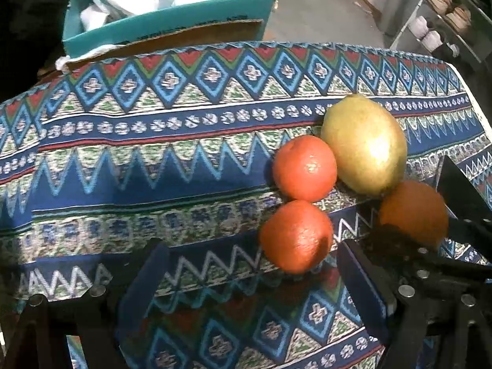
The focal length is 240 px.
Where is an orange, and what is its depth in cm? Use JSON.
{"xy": [295, 238], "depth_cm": 13.2}
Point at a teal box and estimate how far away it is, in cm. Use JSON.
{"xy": [256, 6], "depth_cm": 33.2}
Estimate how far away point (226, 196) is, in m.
0.172
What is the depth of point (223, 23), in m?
0.335
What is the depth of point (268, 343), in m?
0.135
